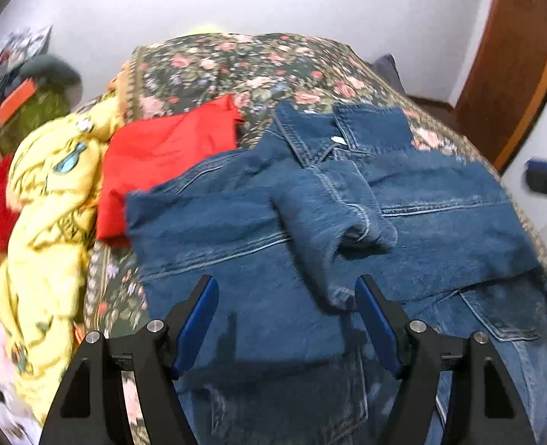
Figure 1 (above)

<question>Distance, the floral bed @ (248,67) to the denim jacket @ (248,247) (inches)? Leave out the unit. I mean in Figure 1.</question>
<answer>20.0</answer>
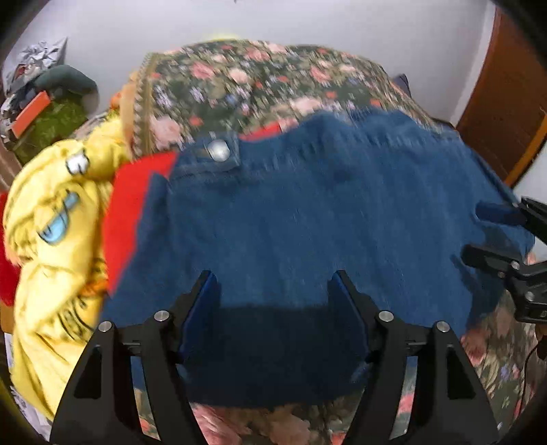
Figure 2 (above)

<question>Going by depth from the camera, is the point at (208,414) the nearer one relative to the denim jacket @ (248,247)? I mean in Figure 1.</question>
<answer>yes</answer>
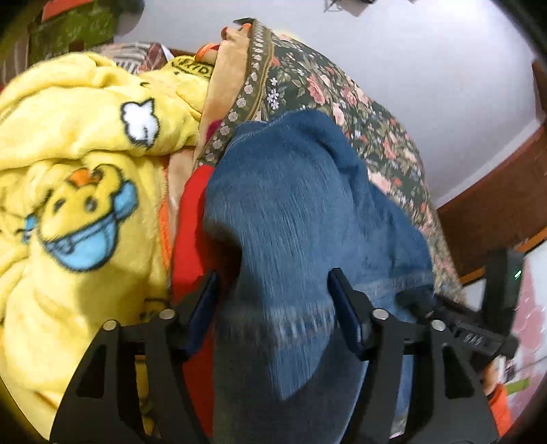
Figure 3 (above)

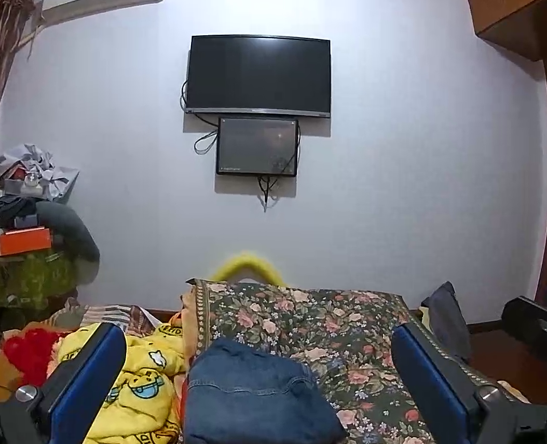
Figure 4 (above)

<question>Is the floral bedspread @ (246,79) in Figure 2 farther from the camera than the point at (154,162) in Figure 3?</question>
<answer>yes</answer>
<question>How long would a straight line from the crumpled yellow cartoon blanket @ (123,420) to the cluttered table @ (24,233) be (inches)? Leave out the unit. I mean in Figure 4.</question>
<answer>45.2</answer>
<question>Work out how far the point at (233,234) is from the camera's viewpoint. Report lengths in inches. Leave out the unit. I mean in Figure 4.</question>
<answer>65.2</answer>
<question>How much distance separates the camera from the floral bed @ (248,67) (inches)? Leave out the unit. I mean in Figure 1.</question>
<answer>19.7</answer>
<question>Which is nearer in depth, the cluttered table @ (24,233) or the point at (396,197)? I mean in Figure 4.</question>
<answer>cluttered table @ (24,233)</answer>
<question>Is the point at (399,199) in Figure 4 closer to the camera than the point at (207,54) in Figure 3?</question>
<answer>no</answer>
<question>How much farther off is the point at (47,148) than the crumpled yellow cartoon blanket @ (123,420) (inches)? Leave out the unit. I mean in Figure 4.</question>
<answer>44.1</answer>
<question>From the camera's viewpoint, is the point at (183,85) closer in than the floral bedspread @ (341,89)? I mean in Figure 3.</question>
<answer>yes</answer>
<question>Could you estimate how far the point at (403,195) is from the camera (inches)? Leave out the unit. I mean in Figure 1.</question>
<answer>9.0</answer>
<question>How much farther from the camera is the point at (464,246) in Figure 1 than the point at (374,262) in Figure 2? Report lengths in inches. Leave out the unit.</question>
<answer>2.0</answer>
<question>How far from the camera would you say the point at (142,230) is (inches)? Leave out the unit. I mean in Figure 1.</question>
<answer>8.2</answer>
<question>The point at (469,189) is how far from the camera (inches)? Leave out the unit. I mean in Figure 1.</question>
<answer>9.2</answer>
